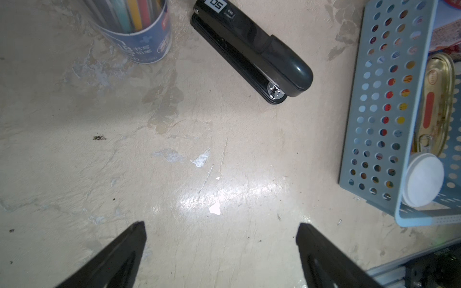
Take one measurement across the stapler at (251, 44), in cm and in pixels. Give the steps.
Actual span ~ 5.3 cm
Edges: (231, 65), (265, 32)
Apparent span = sqrt((265 - 231)**2 + (65 - 32)**2) = 47 px
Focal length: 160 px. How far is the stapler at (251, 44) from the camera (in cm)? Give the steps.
Distance = focal length * actual span / apparent span = 160 * 5.3 / 47 = 18.0 cm
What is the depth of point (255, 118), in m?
0.226
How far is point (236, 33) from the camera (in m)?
0.165
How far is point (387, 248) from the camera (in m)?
0.314
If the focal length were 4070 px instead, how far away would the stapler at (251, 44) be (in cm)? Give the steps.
Distance = focal length * actual span / apparent span = 4070 * 5.3 / 47 = 459.0 cm
